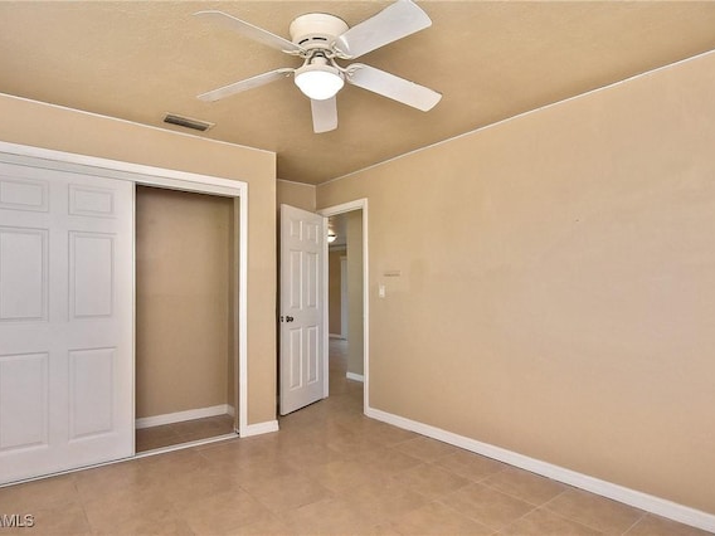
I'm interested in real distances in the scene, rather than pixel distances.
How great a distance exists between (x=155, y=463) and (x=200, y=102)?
2.57m

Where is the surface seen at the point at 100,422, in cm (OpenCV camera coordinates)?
(-186, 111, 324)

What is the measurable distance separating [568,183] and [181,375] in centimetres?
378

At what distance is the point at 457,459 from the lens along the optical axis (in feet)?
11.2

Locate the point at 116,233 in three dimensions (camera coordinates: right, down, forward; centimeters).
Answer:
(-180, -26, 335)

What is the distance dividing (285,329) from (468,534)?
2.69 m

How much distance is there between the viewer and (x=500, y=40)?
7.52 ft

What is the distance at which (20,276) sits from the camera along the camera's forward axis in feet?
9.75

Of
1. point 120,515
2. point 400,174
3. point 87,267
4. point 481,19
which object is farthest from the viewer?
point 400,174

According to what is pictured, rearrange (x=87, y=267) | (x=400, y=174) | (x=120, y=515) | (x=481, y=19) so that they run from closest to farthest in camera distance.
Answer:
(x=481, y=19) < (x=120, y=515) < (x=87, y=267) < (x=400, y=174)

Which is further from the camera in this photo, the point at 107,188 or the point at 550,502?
the point at 107,188

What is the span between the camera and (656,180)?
2.64m

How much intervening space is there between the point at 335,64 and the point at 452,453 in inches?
114

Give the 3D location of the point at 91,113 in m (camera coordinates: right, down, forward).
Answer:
(-1.90, -1.10, 3.20)

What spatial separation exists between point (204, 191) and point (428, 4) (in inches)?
97.8

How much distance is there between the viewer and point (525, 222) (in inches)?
129

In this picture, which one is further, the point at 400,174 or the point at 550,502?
the point at 400,174

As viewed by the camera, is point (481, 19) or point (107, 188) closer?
point (481, 19)

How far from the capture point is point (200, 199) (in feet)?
15.1

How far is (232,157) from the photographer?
390cm

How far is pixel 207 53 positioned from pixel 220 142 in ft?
4.88

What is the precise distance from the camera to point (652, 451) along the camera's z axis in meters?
2.61

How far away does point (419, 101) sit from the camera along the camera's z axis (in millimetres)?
2352
